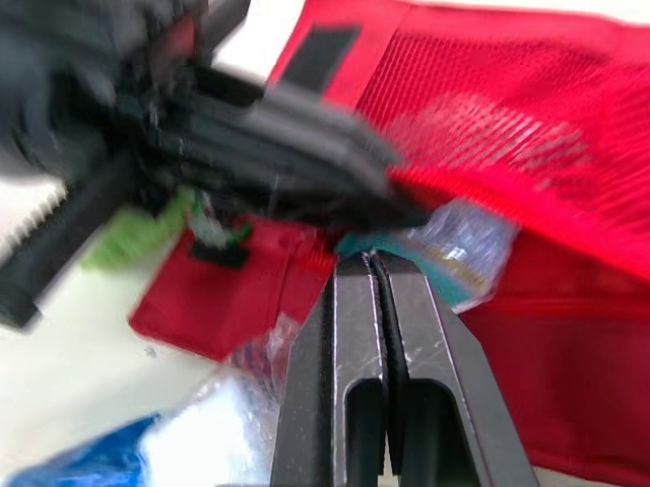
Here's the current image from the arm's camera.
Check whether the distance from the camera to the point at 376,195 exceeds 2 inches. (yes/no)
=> yes
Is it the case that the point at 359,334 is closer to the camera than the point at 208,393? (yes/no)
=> yes
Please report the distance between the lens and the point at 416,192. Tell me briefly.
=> Around 4.1 inches.
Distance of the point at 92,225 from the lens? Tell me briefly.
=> Estimated at 3.7 inches.
